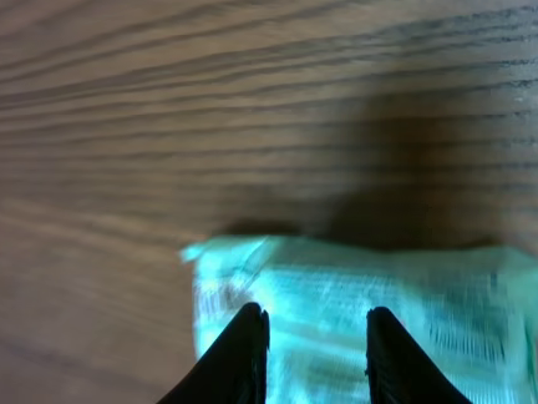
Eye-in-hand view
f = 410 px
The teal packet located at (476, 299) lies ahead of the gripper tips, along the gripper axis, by 1.5 cm.
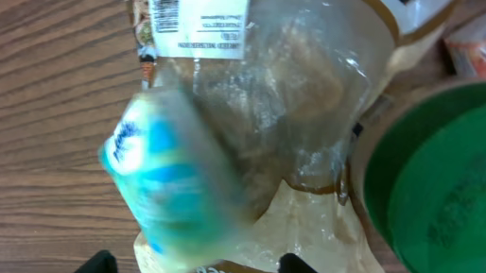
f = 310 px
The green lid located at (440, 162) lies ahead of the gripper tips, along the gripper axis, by 0.5 cm.
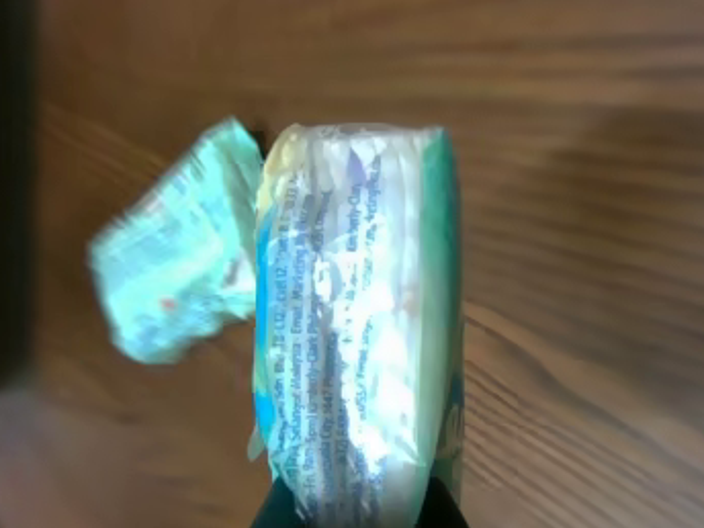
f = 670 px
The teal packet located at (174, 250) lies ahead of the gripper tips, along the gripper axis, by 20.0 cm.
